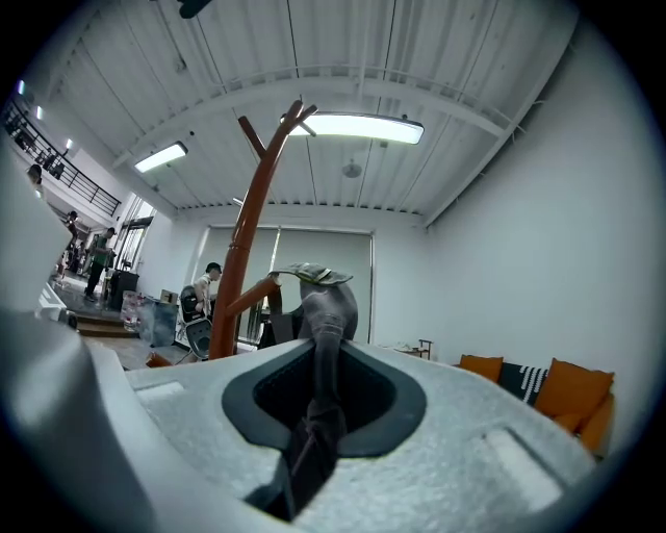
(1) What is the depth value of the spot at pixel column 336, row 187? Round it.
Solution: Estimated at 221 cm.
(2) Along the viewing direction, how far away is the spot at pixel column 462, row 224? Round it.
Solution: About 172 cm from the camera.
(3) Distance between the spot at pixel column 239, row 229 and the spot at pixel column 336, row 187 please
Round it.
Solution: Approximately 229 cm.
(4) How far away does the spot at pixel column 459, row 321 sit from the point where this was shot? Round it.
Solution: 162 cm.
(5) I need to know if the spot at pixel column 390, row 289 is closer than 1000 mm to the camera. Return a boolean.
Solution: false
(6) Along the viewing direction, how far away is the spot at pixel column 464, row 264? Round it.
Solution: Looks like 166 cm.
